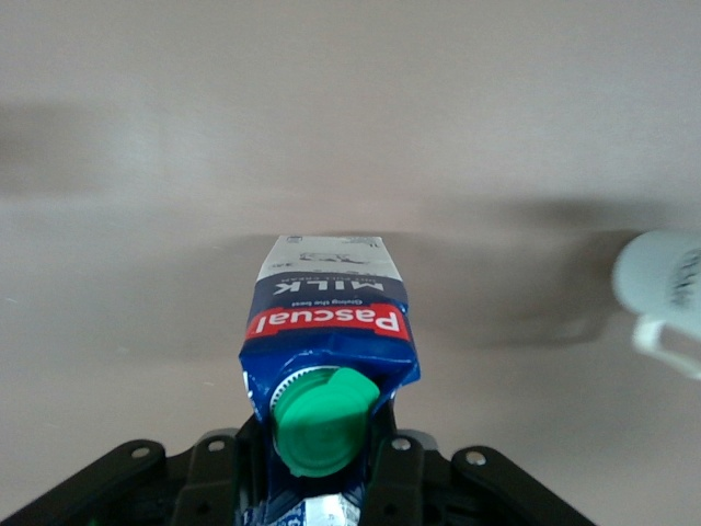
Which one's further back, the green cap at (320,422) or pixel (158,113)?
pixel (158,113)

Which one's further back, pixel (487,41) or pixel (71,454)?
pixel (71,454)

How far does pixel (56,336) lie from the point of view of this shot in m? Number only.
0.385

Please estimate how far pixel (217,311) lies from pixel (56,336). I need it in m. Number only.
0.150

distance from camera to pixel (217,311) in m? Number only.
0.384

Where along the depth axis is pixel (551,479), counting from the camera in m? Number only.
0.426

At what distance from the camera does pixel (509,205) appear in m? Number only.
0.374

